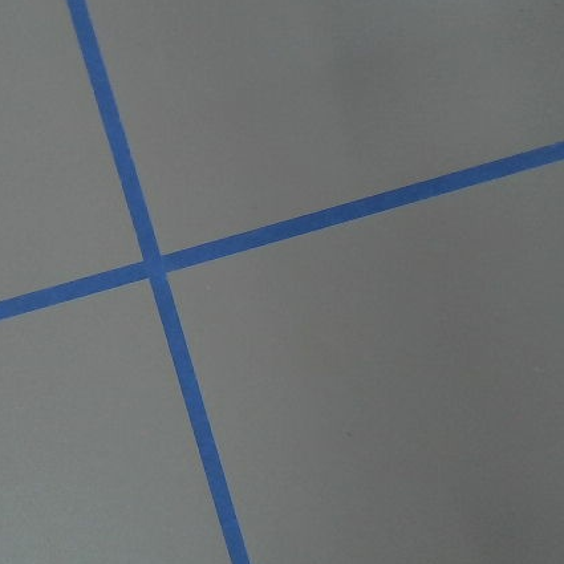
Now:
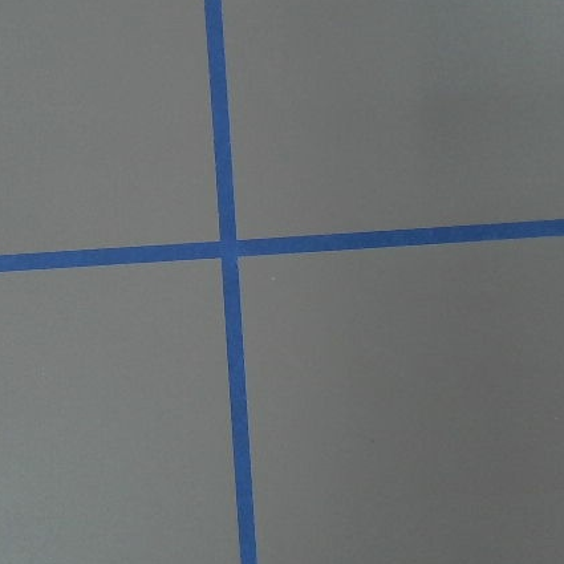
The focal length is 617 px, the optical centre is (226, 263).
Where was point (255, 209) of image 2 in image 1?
[173, 219]
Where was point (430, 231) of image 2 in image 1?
[362, 202]
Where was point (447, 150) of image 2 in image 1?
[361, 114]
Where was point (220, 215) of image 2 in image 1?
[138, 234]
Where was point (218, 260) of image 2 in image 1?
[146, 281]
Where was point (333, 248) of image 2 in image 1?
[264, 242]
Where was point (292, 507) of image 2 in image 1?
[281, 522]
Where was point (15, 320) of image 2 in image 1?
out of view
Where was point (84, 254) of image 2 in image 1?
[3, 305]
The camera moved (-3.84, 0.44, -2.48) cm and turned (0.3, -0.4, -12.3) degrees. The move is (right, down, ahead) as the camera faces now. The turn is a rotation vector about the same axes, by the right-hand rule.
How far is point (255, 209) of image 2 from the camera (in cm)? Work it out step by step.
Match in image 1: (173, 219)
Lens distortion: small
Without the rotation = (173, 219) rotated by (-0.3, 0.4, 12.3) degrees = (188, 212)
Shift in x = 188 - 255 = -67 px
Pixels from centre = 188 - 226 = -38 px
Depth = (focal length * move right - pixels from centre * move ahead) / shift = (617 * (-3.84) - (-38) * (-2.48)) / (-67) = (-2369.28 - 94.24) / (-67) = -2463.52 / (-67) = 36.8 cm
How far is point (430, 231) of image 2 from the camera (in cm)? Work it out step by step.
Match in image 1: (362, 202)
Lens distortion: small
Without the rotation = (362, 202) rotated by (-0.3, 0.4, 12.3) degrees = (376, 236)
Shift in x = 376 - 430 = -54 px
Pixels from centre = 376 - 226 = 150 px
Depth = (focal length * move right - pixels from centre * move ahead) / shift = (617 * (-3.84) - 150 * (-2.48)) / (-54) = (-2369.28 - (-372)) / (-54) = -1997.28 / (-54) = 37.0 cm
